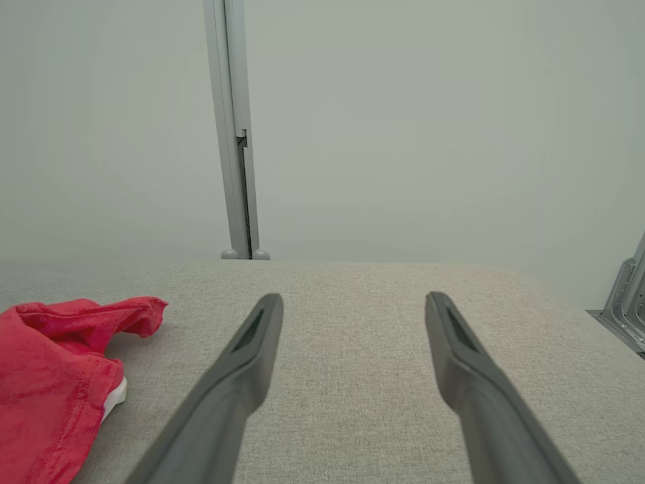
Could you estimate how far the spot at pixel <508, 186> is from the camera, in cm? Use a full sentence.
Seen from the camera, the spot at pixel <508, 186> lies at a depth of 79.0 centimetres.
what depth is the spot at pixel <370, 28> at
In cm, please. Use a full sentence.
Looking through the camera, the spot at pixel <370, 28> is about 68.3 centimetres away.
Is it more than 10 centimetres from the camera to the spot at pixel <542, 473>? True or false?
false
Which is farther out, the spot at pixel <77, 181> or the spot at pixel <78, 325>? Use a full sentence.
Looking at the spot at pixel <77, 181> and the spot at pixel <78, 325>, the one further back is the spot at pixel <77, 181>.
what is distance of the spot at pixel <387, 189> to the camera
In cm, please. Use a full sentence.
The range from the camera to the spot at pixel <387, 189> is 79.7 centimetres.
